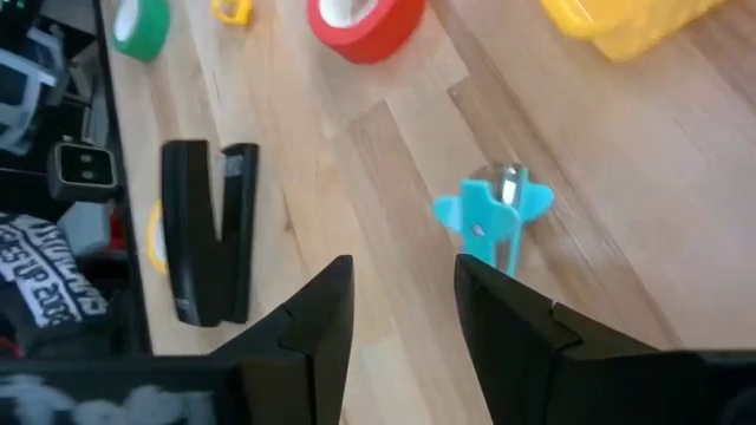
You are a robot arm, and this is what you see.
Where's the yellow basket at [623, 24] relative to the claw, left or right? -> right
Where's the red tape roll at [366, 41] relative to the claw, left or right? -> left
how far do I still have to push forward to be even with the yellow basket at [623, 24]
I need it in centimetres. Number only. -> 6.2
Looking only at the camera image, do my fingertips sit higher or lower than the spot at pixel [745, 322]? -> higher
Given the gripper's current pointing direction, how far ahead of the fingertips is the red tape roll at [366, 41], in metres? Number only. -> 0.113
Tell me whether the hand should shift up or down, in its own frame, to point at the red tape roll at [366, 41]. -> up
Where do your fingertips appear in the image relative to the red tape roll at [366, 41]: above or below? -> below
